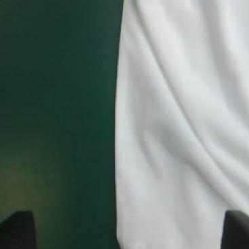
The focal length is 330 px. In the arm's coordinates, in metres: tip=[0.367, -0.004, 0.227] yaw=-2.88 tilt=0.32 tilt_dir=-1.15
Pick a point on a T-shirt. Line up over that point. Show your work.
T-shirt: pixel (239, 122)
Going straight down, the gripper lands at: (138, 176)
Error right in the picture ~ 0.078 m
Error up in the picture ~ 0.040 m
Picture right, in the arm's axes = (cos(yaw), sin(yaw)) = (cos(-2.88), sin(-2.88)) = (-0.966, -0.259)
Picture up, in the arm's axes = (-sin(yaw), cos(yaw)) = (0.259, -0.966)
Move = error right * picture right + error up * picture up = 0.078 * (-0.966, -0.259) + 0.040 * (0.259, -0.966) = (-0.065, -0.059) m
Goal = tip + move = (0.367, -0.004) + (-0.065, -0.059) = (0.302, -0.063) m
Length of the move = sqrt((-0.065)**2 + (-0.059)**2) = 0.088 m
Lined up to begin with (within 0.02 m)? 0.088 >= 0.02, so no
